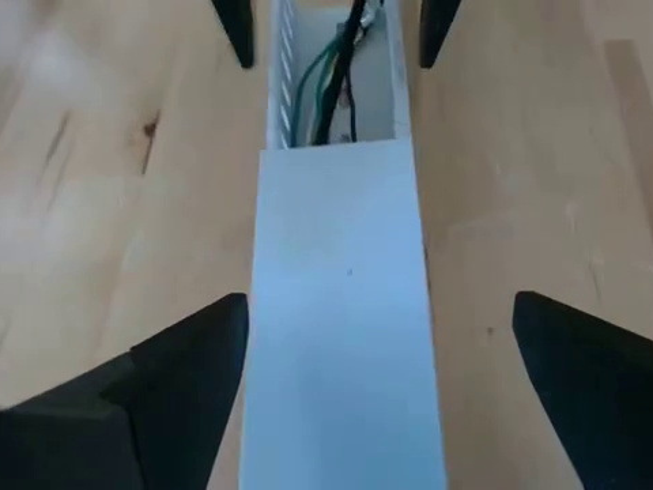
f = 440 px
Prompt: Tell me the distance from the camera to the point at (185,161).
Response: 0.216 meters.

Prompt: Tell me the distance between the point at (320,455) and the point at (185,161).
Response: 0.156 meters.

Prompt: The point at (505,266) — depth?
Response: 0.172 meters.

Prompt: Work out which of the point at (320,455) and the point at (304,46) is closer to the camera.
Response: The point at (320,455).

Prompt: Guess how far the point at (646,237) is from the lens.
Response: 0.168 meters.

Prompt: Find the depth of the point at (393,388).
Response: 0.113 meters.

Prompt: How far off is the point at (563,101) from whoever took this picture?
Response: 0.200 meters.

